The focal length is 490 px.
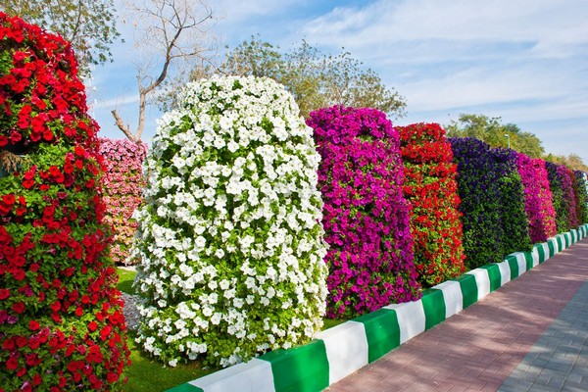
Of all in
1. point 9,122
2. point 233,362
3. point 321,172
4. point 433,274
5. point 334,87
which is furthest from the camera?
point 334,87

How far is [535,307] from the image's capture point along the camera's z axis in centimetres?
697

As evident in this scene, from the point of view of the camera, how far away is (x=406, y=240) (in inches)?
225

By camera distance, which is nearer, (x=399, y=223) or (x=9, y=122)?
(x=9, y=122)

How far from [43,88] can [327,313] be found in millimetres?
3686

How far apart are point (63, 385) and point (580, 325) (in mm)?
5811

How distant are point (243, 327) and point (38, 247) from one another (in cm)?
169

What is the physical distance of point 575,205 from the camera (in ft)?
61.8

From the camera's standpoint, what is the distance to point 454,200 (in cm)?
742

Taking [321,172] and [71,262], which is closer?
[71,262]

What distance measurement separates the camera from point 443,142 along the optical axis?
24.6ft

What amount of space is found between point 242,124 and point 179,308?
1513 millimetres

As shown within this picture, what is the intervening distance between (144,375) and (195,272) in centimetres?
82

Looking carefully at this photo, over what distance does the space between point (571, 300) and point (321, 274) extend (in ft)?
16.8

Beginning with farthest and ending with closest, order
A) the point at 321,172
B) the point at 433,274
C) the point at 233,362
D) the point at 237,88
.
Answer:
1. the point at 433,274
2. the point at 321,172
3. the point at 237,88
4. the point at 233,362

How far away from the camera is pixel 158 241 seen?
150 inches

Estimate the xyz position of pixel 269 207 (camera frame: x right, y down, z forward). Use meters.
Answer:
(-0.20, 0.09, 3.84)

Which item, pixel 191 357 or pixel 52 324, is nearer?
pixel 52 324

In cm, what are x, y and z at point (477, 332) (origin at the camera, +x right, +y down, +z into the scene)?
(211, 157, 562)

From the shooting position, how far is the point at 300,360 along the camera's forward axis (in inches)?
146

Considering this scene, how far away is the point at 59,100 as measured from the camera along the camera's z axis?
2635mm

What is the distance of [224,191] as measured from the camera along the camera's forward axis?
12.4 feet

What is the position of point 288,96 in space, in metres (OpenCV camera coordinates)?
(-0.05, -0.91, 4.50)
